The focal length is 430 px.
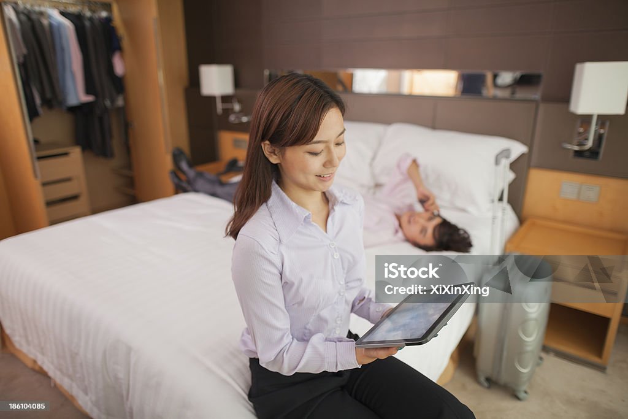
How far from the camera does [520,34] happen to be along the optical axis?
2303mm

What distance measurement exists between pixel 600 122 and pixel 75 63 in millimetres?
3580

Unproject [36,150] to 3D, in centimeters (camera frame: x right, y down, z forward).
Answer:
(-217, -46, 339)

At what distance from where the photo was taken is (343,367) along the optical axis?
987mm

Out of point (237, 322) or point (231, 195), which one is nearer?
point (237, 322)

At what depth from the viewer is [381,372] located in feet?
3.72

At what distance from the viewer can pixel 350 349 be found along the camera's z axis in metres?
0.98

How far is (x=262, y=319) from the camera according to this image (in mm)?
958

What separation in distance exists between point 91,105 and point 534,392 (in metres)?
3.78

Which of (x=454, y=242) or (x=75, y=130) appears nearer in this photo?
(x=454, y=242)

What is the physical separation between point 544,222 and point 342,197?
5.44 feet

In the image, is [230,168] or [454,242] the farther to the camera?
[230,168]

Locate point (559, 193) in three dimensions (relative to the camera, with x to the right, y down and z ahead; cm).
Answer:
(131, -9, 232)

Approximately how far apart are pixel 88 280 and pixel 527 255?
6.18ft

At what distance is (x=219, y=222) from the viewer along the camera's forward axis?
234 cm

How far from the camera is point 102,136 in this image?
152 inches

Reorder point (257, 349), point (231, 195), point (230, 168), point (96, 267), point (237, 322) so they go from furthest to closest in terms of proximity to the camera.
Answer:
point (230, 168) > point (231, 195) > point (96, 267) > point (237, 322) > point (257, 349)

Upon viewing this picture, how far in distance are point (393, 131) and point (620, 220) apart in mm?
1260

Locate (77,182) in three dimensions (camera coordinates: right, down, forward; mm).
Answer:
(-1985, -227, 3641)

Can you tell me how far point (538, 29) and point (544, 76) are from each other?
24 cm

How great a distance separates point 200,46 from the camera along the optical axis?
366cm

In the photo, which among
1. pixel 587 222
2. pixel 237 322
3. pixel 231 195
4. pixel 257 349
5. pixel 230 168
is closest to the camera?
pixel 257 349

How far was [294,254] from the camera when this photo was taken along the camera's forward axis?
40.2 inches
